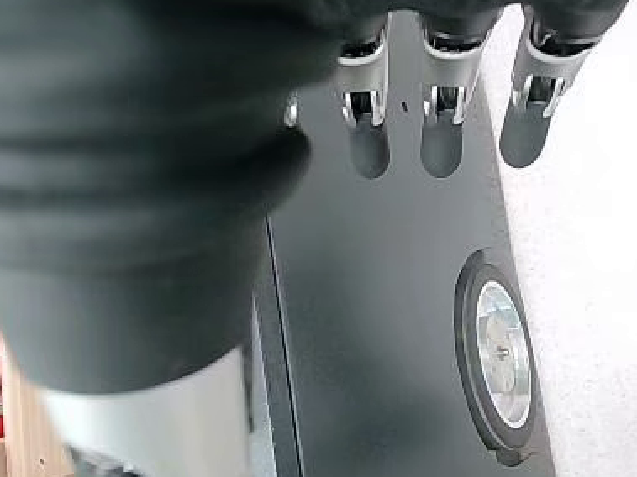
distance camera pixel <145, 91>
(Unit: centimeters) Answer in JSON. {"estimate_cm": 5.1}
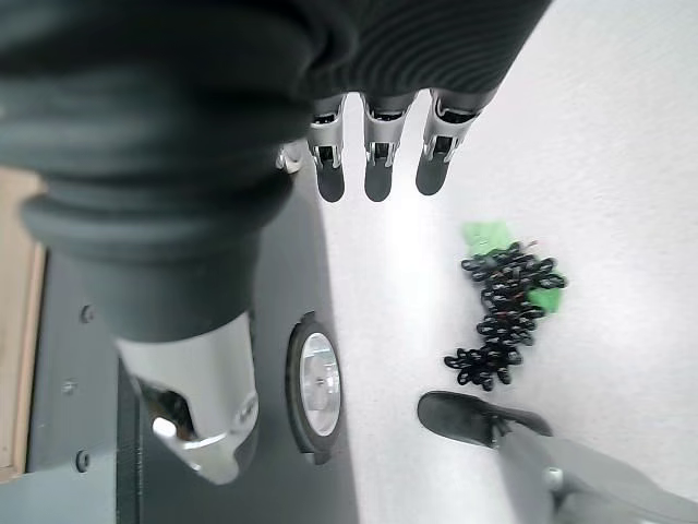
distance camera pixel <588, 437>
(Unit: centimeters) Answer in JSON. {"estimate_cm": 47.0}
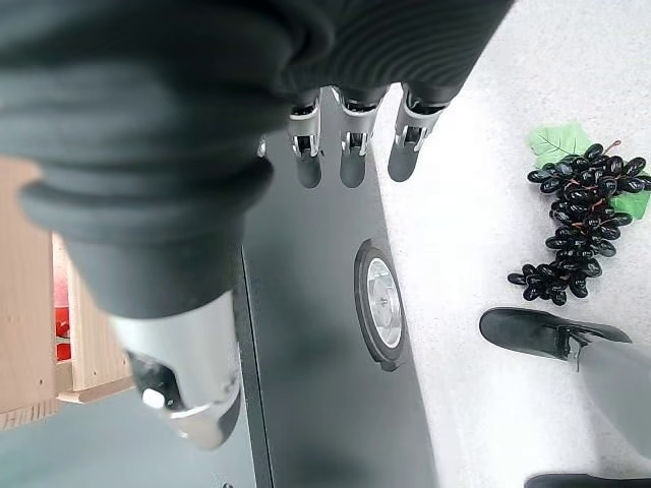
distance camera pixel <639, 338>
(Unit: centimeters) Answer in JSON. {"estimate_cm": 43.4}
